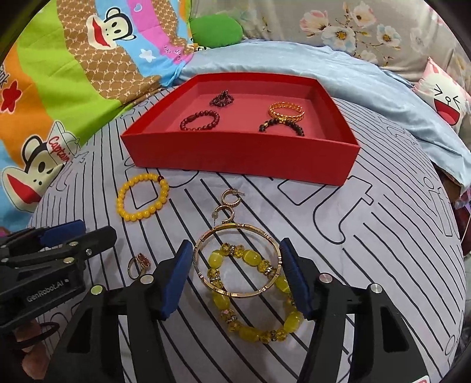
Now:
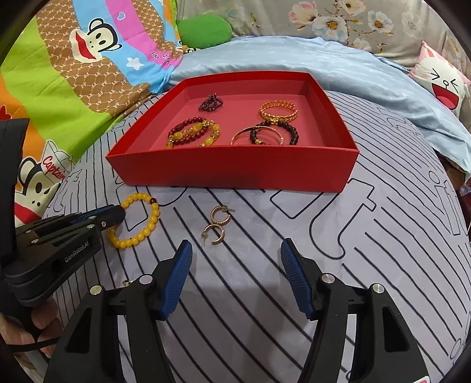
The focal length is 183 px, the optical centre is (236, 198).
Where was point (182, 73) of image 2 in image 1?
[193, 69]
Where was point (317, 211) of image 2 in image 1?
[320, 200]
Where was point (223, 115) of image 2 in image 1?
[233, 111]
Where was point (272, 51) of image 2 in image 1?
[281, 56]
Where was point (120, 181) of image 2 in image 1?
[129, 164]
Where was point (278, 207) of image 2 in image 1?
[284, 194]
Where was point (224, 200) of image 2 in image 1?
[235, 185]
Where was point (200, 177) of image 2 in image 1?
[213, 162]
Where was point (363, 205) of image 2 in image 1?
[362, 199]
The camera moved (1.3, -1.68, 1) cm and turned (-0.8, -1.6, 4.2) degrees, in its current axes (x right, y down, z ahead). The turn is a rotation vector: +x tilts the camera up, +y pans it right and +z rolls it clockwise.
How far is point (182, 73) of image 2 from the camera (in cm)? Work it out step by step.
Match in image 1: (193, 69)
Lens distortion: too large to triangulate
Depth ≈ 42.0 cm
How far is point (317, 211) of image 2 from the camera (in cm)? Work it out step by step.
Match in image 1: (320, 200)
Lens distortion: too large to triangulate
Depth ≈ 14.6 cm
